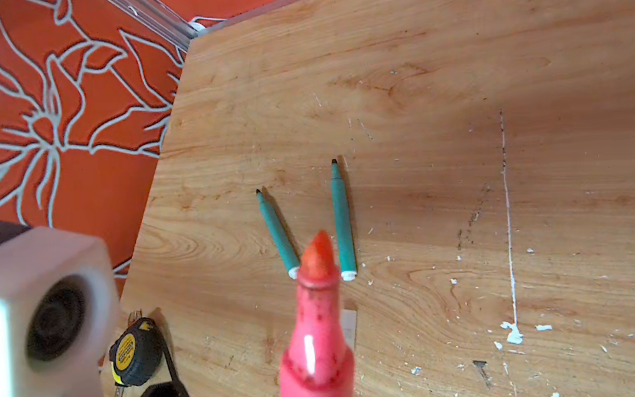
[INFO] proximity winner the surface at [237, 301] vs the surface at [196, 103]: The surface at [237, 301]
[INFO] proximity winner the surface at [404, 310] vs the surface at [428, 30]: The surface at [404, 310]
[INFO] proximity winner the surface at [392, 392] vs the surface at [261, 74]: The surface at [392, 392]
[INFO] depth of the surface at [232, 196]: 552 millimeters
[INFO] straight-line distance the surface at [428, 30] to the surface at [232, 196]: 303 millimeters
